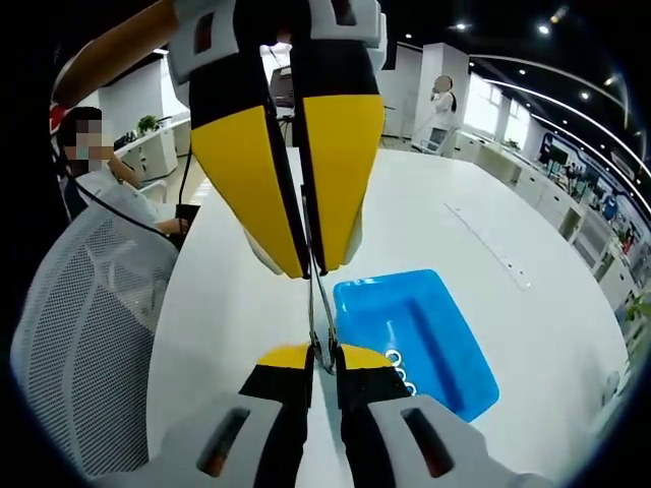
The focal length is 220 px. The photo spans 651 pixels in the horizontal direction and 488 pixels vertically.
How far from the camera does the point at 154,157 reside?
2272mm

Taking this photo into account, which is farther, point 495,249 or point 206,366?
point 495,249

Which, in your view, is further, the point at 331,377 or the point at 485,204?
the point at 485,204

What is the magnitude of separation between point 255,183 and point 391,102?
187.54 inches

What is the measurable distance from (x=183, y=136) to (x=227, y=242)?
417.5 centimetres

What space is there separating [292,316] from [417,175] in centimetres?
58.5

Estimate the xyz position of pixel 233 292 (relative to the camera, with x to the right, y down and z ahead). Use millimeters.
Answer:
(-118, 55, 251)

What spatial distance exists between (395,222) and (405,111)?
4516 millimetres

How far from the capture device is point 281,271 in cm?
6.1

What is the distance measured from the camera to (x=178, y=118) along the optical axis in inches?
117.31

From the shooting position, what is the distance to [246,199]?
50 mm

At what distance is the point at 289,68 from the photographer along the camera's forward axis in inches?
27.10

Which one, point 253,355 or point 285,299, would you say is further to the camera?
point 285,299

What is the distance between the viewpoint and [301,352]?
0.304 feet

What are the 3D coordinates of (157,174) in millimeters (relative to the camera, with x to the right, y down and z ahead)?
(-2672, -1169, 2455)

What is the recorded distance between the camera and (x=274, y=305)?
24.2 cm

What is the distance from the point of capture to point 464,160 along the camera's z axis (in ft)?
8.51

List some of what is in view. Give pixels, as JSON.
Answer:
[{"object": "tweezers", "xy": [317, 311]}]
